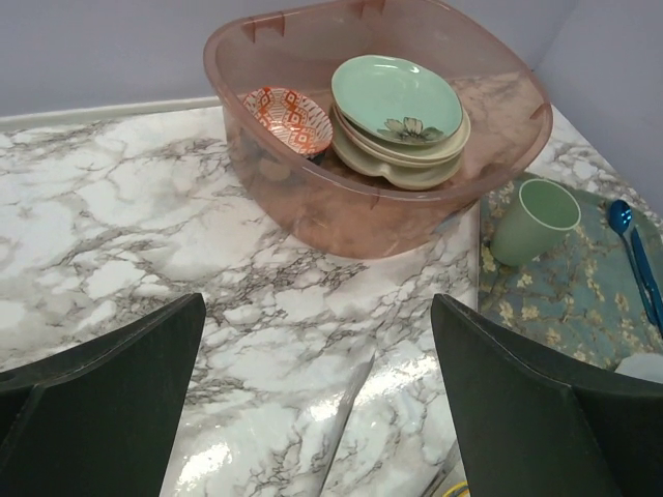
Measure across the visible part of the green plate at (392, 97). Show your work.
Real span ≈ 19.3 cm
Opposite edges: (337, 70), (456, 130)
Span in pixels = sqrt((456 - 337)^2 + (130 - 70)^2) = 133 px
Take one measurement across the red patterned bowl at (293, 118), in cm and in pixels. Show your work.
Real span ≈ 11.4 cm
Opposite edges: (260, 89), (327, 146)
Span in pixels = sqrt((327 - 260)^2 + (146 - 89)^2) = 88 px
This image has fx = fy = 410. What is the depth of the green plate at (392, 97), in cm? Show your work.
Distance = focal length * real span / span in pixels = 410 * 19.3 / 133 = 59.5 cm
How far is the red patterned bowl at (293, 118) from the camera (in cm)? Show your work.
Distance = focal length * real span / span in pixels = 410 * 11.4 / 88 = 53.1 cm
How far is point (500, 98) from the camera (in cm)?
58.5
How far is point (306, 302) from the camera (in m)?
0.47
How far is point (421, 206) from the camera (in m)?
0.38
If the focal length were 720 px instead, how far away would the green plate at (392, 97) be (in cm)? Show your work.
Distance = focal length * real span / span in pixels = 720 * 19.3 / 133 = 104.5 cm
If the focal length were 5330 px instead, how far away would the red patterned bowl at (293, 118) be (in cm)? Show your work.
Distance = focal length * real span / span in pixels = 5330 * 11.4 / 88 = 690.5 cm
